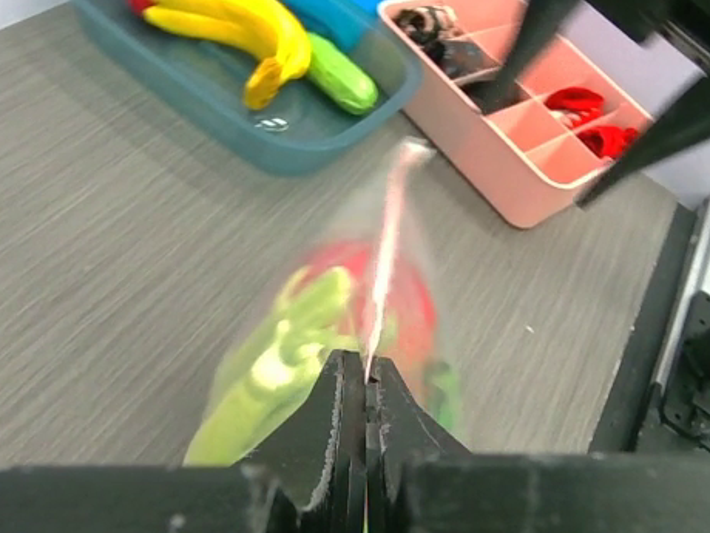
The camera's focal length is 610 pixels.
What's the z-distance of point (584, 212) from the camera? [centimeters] 72.1 cm
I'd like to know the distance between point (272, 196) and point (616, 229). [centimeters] 41.5 cm
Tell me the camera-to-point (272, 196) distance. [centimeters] 59.7 cm
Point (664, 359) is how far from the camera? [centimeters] 61.6 cm
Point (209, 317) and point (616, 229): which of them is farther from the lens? point (616, 229)
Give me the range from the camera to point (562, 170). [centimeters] 67.3 cm
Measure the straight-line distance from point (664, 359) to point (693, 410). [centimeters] 6.0 cm
